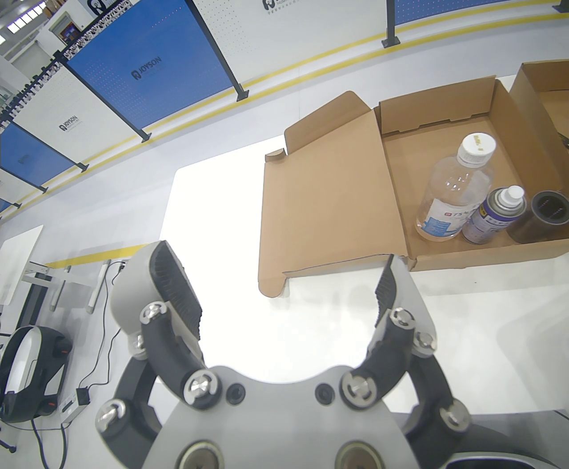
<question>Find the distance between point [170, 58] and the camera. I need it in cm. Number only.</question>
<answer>195.1</answer>
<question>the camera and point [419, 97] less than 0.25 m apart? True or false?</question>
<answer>false</answer>
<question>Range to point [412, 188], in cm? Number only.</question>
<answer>38.5</answer>
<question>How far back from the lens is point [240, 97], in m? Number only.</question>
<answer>2.227</answer>
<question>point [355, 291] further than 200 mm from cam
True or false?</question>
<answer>true</answer>
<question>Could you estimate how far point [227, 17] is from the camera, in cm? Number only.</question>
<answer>166.5</answer>
